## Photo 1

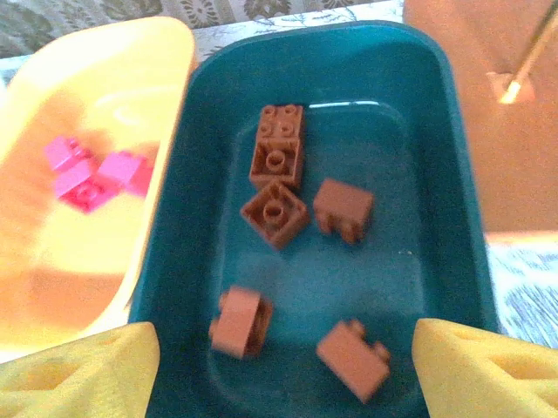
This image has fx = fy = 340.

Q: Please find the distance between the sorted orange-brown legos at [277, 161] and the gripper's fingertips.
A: Close to 16.4 centimeters.
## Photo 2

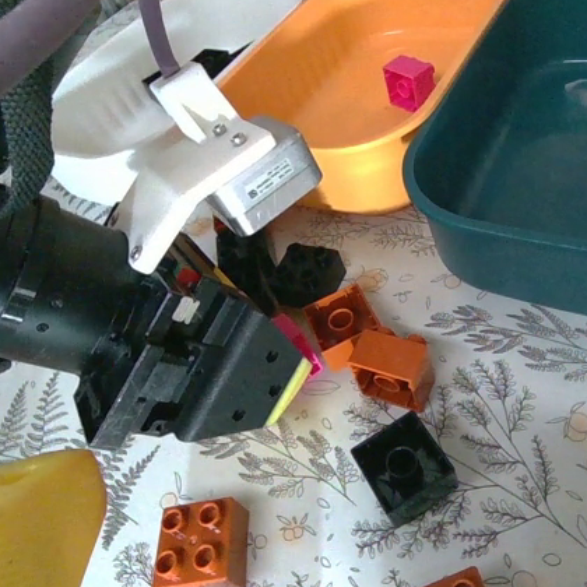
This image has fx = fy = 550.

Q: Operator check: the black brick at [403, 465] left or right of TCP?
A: Confirmed: right.
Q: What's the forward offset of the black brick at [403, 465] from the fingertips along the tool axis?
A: 9.5 centimeters along the approach axis.
